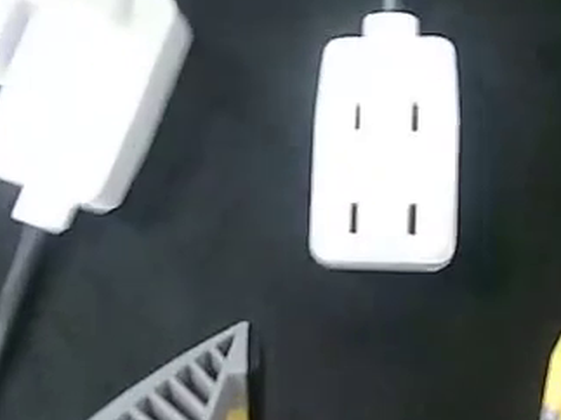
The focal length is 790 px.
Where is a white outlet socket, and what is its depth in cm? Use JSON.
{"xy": [384, 148], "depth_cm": 16.3}
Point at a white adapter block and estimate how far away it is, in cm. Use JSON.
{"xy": [82, 98], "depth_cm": 16.7}
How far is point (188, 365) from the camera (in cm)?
11.5
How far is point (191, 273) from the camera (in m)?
0.180
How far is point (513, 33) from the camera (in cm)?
18.6
